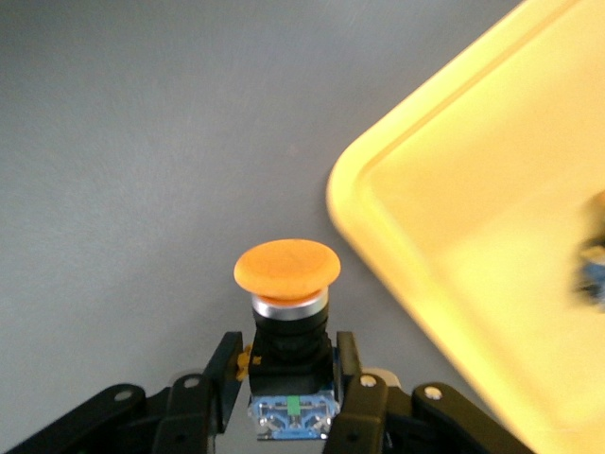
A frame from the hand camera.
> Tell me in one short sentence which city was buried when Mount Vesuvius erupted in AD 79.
The Roman city of Pompeii was buried by the eruption.
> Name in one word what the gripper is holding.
Button
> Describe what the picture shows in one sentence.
A black gripper holds an orange-capped push button over a grey surface, beside a yellow tray with a small, partly visible item in it.
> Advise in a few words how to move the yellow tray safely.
Keep it level while lifting.
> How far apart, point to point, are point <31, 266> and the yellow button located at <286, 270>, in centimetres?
23.8 centimeters
